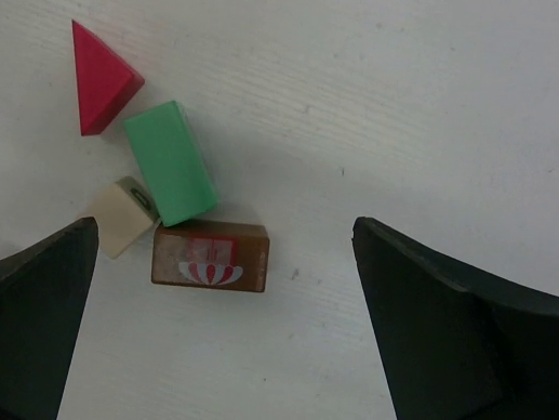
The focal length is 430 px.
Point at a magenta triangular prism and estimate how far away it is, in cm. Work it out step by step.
Pixel: (101, 79)
Endpoints: (76, 78), (138, 74)
Size in the image = sqrt((138 - 76)**2 + (78 - 74)**2) = 62 px
Physical size ~ 3.0 cm
Depth = focal length * physical size / size in the image = 430 * 3.0 / 62 = 20.8 cm
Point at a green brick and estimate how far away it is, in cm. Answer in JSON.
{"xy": [170, 163], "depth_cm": 21.2}
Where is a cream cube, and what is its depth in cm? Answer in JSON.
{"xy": [122, 214], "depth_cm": 21.3}
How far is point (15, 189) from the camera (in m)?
0.239
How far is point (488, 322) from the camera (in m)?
0.073
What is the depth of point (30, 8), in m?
0.227
